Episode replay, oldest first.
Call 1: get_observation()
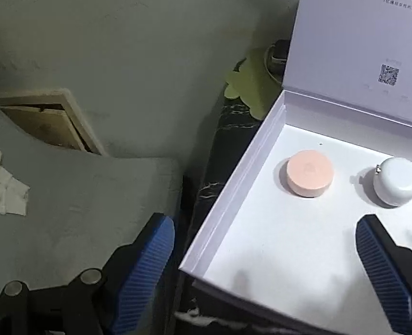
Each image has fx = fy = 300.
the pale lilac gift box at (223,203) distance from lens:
0.26 meters
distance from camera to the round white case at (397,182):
0.25 meters
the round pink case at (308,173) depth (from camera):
0.29 meters
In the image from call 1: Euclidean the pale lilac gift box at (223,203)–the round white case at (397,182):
0.17 meters
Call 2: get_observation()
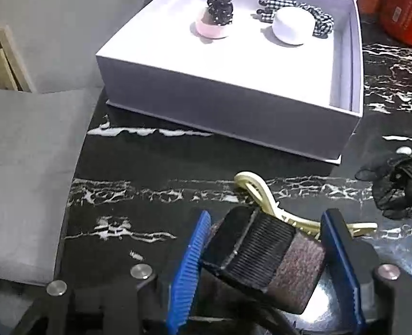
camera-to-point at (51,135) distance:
0.63 meters
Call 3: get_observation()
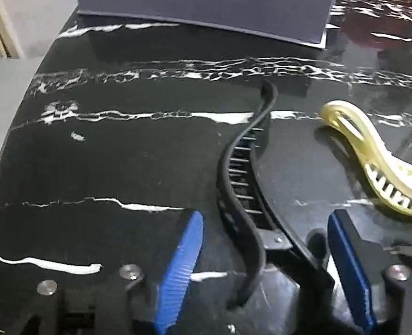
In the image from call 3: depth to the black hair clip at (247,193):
0.14 meters
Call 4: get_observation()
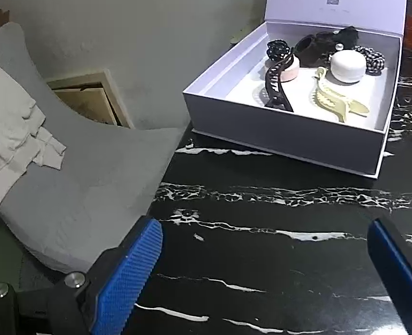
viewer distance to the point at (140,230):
0.11 meters
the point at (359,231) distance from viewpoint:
0.23 meters
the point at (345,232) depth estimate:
0.23 meters
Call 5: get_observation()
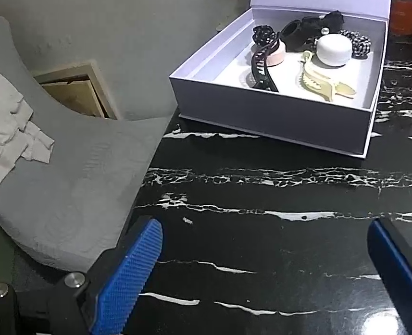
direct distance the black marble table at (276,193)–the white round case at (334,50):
0.22 meters
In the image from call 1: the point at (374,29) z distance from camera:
0.24 meters
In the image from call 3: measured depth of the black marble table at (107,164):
0.16 meters
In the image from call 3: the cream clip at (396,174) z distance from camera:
0.12 meters
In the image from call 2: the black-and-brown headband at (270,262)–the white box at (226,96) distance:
0.15 meters
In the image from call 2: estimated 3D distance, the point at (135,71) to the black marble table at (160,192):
0.10 meters
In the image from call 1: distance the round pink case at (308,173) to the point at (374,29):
0.17 meters
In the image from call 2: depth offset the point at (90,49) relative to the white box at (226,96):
0.44 meters
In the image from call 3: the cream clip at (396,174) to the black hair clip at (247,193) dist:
0.07 meters
